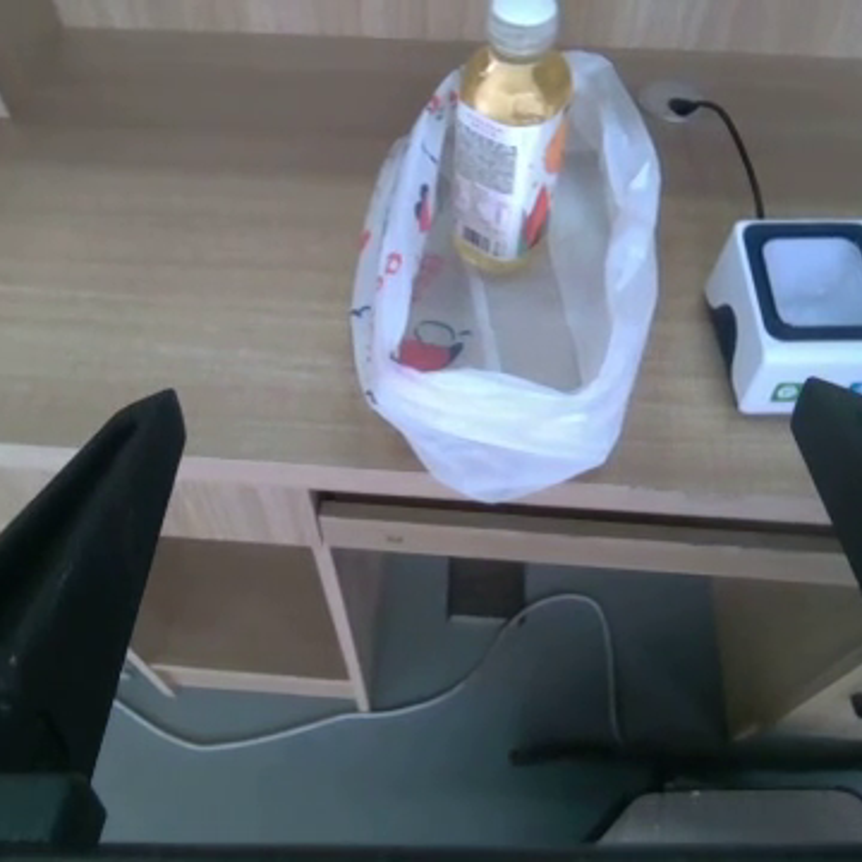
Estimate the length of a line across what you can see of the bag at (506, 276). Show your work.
Real span ≈ 18.9 cm
Endpoints: (358, 273), (655, 280)
Span in the image = sqrt((655 - 358)^2 + (280 - 273)^2) = 297 px
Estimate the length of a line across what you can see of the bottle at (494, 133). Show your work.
Real span ≈ 6.9 cm
Endpoints: (455, 128), (565, 142)
Span in the image = sqrt((565 - 455)^2 + (142 - 128)^2) = 111 px
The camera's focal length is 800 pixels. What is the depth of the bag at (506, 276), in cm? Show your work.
Distance = focal length * real span / span in the image = 800 * 18.9 / 297 = 50.9 cm
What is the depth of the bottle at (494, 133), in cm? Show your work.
Distance = focal length * real span / span in the image = 800 * 6.9 / 111 = 49.7 cm
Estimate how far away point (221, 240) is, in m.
0.597
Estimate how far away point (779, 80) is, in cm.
71.4
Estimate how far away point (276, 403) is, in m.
0.512
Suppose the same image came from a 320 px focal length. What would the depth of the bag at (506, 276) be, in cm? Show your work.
Distance = focal length * real span / span in the image = 320 * 18.9 / 297 = 20.4 cm
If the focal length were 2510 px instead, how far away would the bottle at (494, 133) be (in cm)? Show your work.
Distance = focal length * real span / span in the image = 2510 * 6.9 / 111 = 156.0 cm
